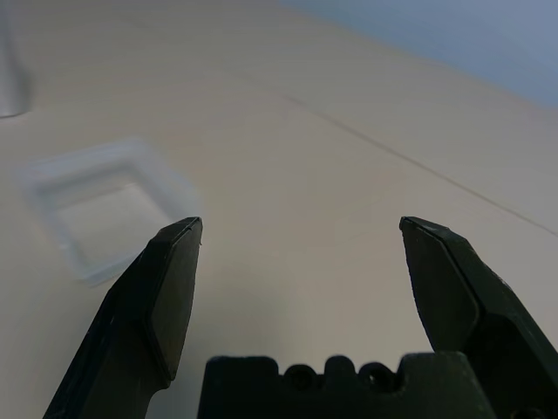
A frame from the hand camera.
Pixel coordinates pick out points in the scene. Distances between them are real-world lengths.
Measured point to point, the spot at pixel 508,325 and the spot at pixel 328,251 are 9.3 in apart.
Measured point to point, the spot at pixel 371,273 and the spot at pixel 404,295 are 1.2 in apart.
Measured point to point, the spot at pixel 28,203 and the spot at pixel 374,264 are 12.0 in apart.
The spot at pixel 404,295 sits 11.1 in from the camera.
